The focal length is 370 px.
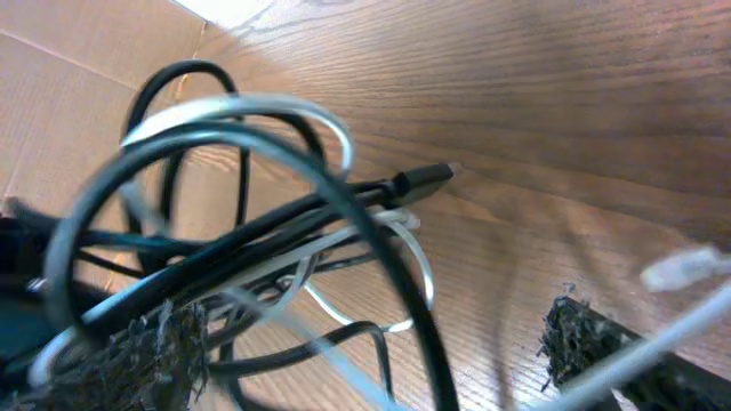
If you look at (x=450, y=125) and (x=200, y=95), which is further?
(x=200, y=95)

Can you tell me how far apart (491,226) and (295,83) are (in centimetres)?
31.8

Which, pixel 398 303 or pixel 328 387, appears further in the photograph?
pixel 328 387

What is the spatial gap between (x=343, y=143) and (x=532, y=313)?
0.689ft

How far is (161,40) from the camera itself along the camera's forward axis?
2.712ft

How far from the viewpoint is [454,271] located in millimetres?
218

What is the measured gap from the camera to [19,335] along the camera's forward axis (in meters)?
0.10

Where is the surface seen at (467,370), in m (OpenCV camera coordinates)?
(0.056, 0.088, 0.195)

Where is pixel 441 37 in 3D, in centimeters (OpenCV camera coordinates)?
(6.1, -12.7, 28.1)

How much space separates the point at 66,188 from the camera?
755 millimetres

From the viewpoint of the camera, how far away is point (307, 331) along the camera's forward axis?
29.7cm

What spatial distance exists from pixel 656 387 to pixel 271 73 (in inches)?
20.36

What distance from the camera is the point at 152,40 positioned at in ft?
2.67

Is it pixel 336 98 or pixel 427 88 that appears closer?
pixel 427 88

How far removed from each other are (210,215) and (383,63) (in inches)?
12.98

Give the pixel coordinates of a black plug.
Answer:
[423, 177]

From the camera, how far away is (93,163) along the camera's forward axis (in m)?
0.78

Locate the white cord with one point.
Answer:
(283, 103)

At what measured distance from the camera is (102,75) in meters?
0.77
